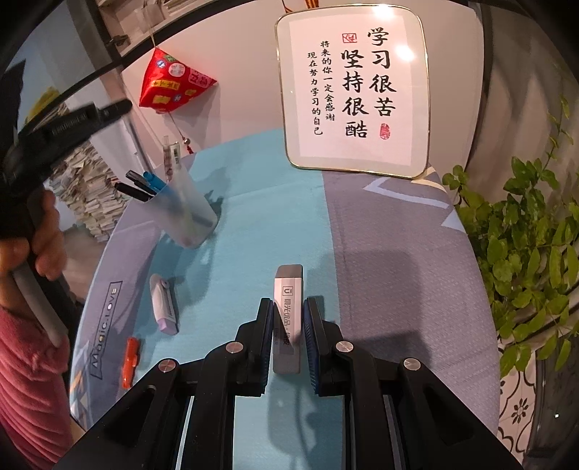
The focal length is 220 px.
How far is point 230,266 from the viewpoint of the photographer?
242mm

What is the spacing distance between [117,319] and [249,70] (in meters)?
0.61

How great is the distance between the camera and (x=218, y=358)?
0.07 meters

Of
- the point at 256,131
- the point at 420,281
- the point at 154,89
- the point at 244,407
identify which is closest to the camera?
the point at 244,407

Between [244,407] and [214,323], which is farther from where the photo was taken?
[214,323]

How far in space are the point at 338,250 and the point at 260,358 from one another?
0.16 metres

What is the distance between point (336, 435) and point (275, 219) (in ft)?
0.77

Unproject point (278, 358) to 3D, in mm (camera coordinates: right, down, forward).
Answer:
(-5, 60, 109)

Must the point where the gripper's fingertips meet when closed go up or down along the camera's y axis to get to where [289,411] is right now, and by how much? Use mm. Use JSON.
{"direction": "down", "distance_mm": 98}

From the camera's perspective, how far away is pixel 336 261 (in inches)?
8.40

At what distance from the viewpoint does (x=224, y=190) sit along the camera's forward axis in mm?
324

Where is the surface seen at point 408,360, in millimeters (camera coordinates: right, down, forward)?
(45, 42, 67)

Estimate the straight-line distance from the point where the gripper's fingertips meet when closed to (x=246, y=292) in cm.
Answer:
10.0

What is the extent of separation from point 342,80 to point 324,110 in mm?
48

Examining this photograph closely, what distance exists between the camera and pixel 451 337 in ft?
0.47

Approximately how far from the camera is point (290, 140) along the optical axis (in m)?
0.29

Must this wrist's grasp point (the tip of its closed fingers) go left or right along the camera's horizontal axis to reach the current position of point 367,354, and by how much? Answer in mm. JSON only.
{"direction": "right", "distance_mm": 29}

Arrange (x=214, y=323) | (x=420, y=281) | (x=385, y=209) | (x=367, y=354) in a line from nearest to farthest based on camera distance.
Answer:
(x=367, y=354), (x=420, y=281), (x=214, y=323), (x=385, y=209)

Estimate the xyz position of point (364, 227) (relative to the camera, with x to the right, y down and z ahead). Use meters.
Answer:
(0.081, -0.020, 0.227)

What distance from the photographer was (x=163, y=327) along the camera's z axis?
0.20 metres

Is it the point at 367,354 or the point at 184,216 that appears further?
the point at 184,216

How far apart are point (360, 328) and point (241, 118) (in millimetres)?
625

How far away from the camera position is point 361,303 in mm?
184

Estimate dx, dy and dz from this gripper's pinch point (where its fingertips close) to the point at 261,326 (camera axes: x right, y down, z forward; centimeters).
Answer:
(-1.3, -0.2, -3.6)

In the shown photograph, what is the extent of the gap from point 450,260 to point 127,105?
359 millimetres

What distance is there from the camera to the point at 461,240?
0.608 feet
